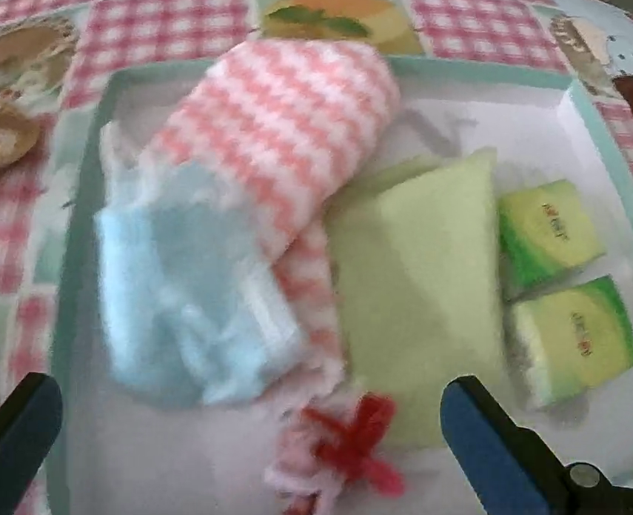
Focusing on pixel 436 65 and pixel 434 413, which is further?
pixel 436 65

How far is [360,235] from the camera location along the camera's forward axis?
0.660 feet

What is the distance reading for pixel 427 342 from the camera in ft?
0.604

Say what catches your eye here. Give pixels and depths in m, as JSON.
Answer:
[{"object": "shallow tray", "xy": [84, 240], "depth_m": 0.183}]

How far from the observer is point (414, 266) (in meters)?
0.194

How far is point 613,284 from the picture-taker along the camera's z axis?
188 mm

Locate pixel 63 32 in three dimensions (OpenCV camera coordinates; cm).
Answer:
(-18.5, -17.1, 27.2)

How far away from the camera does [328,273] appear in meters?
0.187

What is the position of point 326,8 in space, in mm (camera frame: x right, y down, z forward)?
(13, -180, 296)

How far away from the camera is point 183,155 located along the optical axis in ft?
0.669

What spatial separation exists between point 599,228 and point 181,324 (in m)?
0.231

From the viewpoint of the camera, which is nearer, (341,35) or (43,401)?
(43,401)

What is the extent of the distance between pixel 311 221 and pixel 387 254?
1.43 inches

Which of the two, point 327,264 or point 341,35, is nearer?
point 327,264

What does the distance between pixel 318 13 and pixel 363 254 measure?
0.646ft

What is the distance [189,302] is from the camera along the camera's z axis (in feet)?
0.485

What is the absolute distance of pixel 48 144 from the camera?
0.747 ft

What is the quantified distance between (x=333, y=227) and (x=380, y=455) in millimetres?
100
